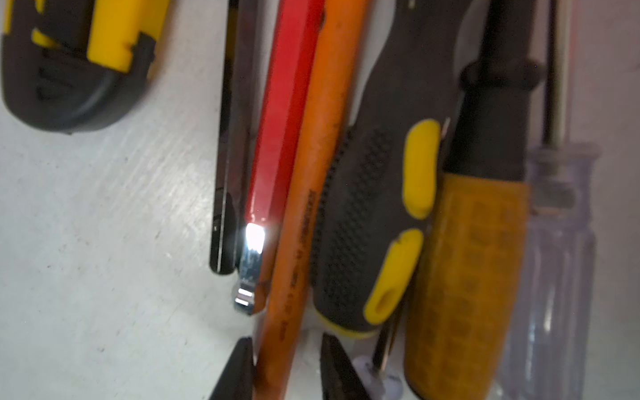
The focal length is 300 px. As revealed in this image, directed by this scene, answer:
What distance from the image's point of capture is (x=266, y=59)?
0.08 meters

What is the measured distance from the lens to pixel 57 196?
9.2 cm

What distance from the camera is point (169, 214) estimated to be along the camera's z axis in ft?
0.30

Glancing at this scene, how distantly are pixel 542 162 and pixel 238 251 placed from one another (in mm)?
78

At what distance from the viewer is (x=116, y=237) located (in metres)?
0.10

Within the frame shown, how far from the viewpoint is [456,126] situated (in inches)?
2.96

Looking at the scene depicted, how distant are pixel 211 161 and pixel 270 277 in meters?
0.04

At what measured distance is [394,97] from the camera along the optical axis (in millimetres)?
65

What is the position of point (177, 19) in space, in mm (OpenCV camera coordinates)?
(-41, -48, 78)

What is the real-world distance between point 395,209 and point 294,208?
0.03 meters

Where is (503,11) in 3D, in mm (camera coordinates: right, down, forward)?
(40, -39, 69)

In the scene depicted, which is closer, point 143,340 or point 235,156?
point 235,156

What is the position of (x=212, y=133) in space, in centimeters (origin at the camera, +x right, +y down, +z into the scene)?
(-3.3, -1.9, 8.6)

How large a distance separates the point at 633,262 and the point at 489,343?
50 mm

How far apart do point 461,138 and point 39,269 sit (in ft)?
0.47

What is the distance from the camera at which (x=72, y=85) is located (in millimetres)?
66

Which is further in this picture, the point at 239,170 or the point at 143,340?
the point at 143,340

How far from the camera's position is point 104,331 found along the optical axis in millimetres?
104

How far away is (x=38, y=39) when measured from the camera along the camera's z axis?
6.3 cm

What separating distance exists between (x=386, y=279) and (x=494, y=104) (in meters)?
0.04
